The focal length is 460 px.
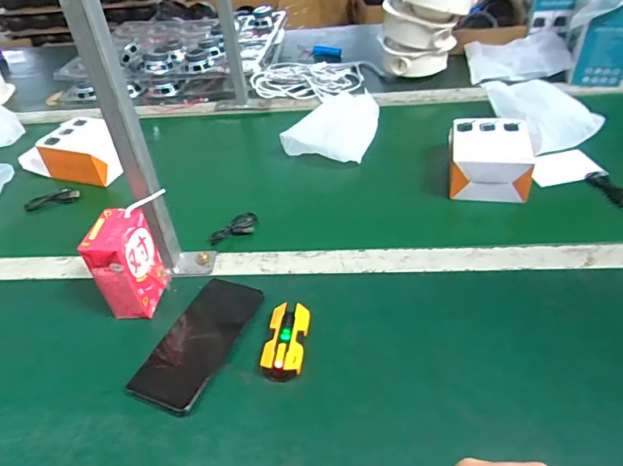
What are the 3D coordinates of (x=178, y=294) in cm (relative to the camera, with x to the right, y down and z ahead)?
(-15.5, 7.1, 53.2)

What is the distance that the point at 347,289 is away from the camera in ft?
1.721

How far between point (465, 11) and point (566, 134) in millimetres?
309

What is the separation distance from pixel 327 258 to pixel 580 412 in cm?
29.6

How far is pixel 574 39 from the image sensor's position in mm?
873

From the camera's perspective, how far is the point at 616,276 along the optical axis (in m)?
0.514

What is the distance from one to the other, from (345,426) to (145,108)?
794mm

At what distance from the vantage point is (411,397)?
424 millimetres

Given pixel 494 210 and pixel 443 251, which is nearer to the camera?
pixel 443 251

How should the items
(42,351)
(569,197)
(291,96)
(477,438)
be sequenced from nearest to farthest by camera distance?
(477,438) < (42,351) < (569,197) < (291,96)

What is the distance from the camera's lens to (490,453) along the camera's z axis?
37.8 centimetres

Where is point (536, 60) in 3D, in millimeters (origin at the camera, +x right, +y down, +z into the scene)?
(436, -336, 894)

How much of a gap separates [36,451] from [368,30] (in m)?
1.096

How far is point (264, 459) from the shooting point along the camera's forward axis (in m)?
0.388

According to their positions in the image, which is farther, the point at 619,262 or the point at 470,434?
the point at 619,262

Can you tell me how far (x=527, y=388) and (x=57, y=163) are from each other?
742mm

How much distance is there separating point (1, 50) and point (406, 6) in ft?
3.744

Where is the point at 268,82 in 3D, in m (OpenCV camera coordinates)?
(-0.088, -0.307, 0.941)

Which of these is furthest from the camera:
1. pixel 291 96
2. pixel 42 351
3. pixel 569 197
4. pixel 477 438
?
pixel 291 96

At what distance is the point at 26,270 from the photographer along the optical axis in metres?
0.588

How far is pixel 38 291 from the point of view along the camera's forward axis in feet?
1.861

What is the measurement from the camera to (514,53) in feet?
3.031
